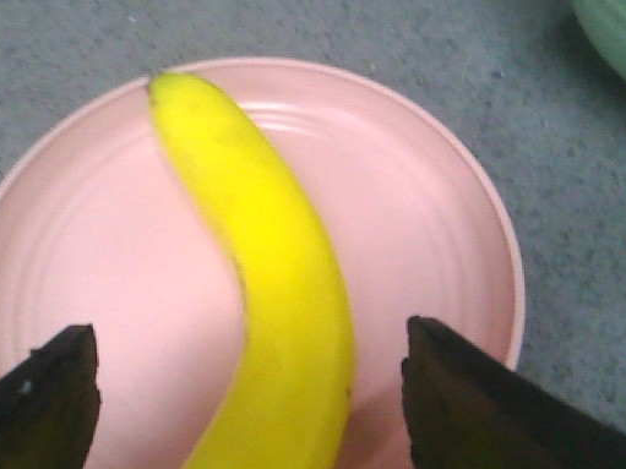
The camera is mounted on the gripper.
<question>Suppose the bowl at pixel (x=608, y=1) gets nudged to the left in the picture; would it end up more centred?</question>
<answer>Yes</answer>
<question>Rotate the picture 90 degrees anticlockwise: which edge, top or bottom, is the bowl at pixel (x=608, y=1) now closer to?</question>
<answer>Top</answer>
